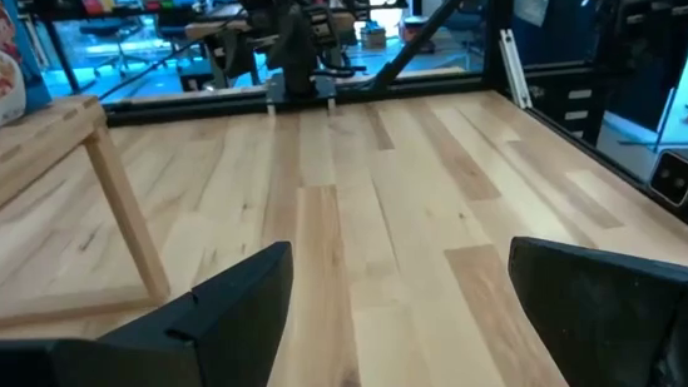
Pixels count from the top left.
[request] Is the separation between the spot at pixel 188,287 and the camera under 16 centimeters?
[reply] no
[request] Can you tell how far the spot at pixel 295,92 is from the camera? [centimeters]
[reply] 75 centimeters
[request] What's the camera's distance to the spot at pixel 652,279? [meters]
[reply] 0.06 meters
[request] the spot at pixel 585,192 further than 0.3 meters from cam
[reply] yes
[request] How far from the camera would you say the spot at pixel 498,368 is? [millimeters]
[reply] 262 millimeters
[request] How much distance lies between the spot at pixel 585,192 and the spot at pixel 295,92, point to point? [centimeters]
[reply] 51 centimeters
